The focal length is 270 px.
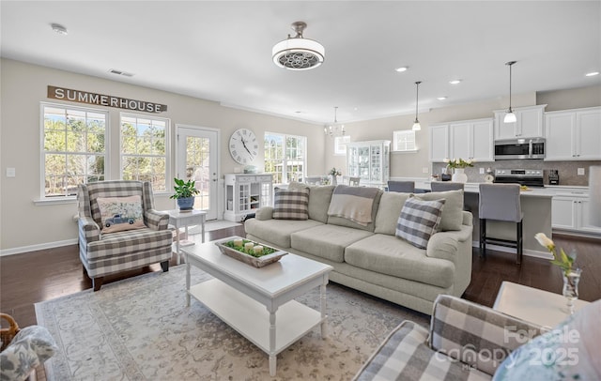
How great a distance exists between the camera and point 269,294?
5.07 feet

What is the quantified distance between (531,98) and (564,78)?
31.1 inches

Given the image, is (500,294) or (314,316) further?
(314,316)

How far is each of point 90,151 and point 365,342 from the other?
15.8 feet

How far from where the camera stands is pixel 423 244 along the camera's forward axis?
2.35 metres

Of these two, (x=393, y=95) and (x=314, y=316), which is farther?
(x=393, y=95)

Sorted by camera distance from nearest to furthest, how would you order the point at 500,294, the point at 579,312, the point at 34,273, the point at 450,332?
the point at 579,312
the point at 450,332
the point at 500,294
the point at 34,273

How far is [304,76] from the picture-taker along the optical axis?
430cm

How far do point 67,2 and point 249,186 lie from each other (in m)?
4.16

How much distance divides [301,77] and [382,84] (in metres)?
1.46

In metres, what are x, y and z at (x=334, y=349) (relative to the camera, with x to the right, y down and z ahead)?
(0.22, 1.04, 1.79)

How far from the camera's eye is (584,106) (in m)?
4.91

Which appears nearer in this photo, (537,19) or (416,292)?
(416,292)

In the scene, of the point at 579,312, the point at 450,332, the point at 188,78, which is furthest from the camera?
the point at 188,78

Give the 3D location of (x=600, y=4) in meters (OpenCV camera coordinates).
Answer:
(2.69, -1.67, 2.46)

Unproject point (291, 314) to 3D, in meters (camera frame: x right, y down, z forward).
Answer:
(-0.06, 0.87, 1.92)

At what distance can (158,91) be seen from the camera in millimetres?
4977

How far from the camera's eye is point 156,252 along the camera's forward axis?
118 inches

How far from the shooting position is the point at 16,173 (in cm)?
371

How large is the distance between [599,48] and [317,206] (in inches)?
155

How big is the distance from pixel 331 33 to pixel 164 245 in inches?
117

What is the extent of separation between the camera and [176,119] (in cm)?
524

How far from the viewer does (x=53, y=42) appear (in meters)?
3.15
